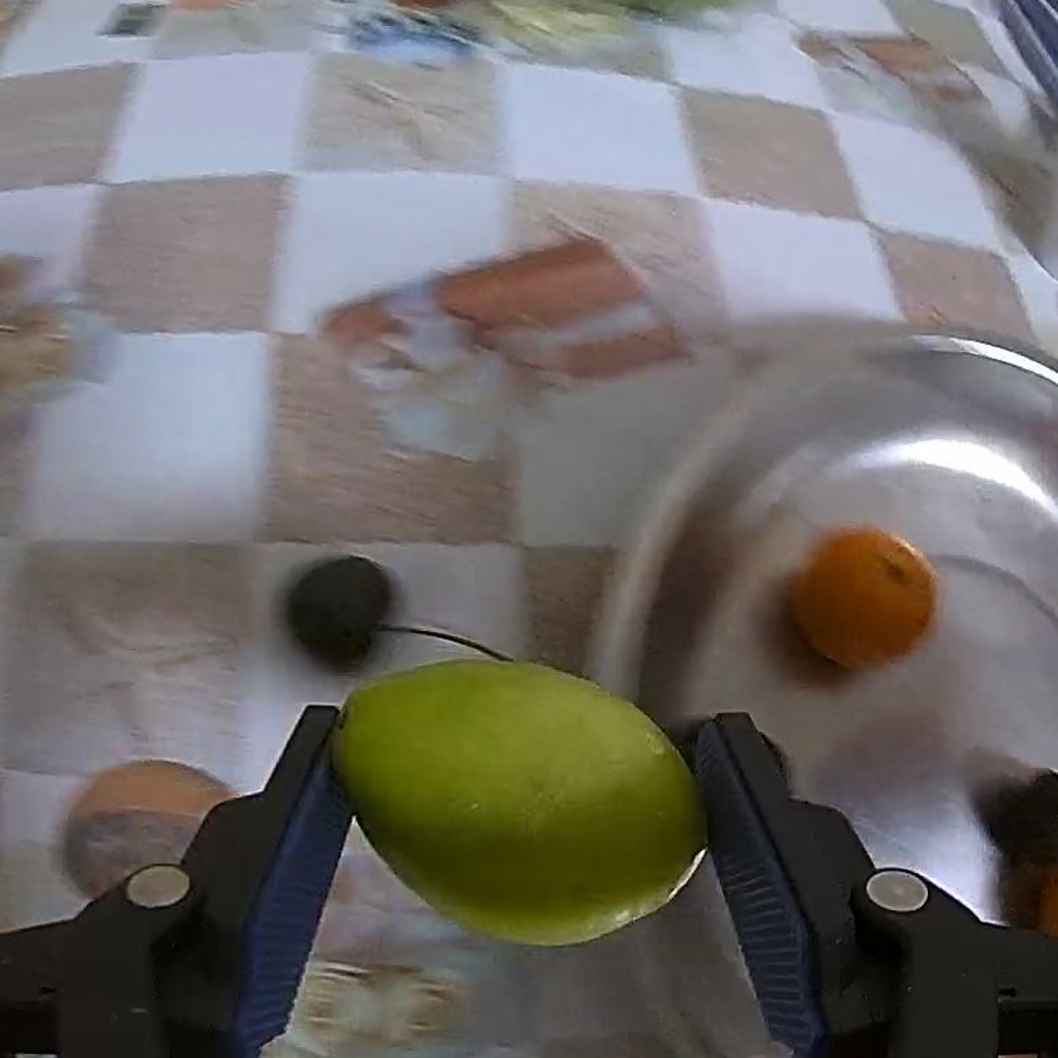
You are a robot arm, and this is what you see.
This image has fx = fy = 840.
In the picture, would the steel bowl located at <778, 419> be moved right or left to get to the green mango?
Left

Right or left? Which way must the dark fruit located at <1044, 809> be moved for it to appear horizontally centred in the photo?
Left

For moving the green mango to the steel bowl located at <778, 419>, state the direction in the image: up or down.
Up

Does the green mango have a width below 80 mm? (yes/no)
Yes

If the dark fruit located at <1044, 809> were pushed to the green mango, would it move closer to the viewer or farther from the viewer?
Closer

